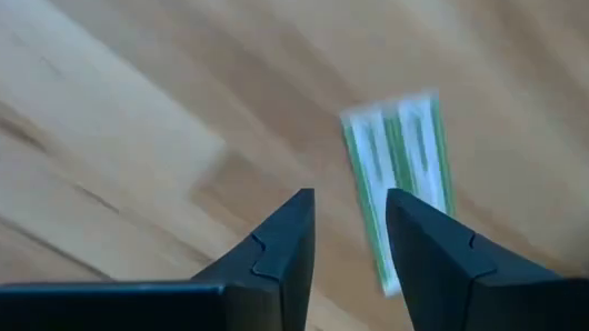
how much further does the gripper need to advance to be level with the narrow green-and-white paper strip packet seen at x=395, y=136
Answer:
4.7 cm ahead.
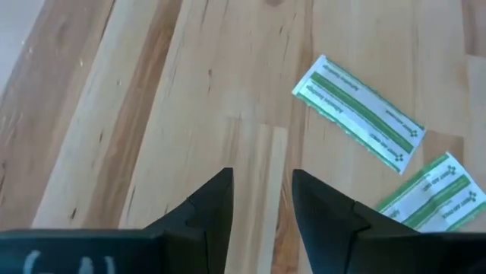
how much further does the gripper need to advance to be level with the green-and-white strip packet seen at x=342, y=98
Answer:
7.1 cm ahead.
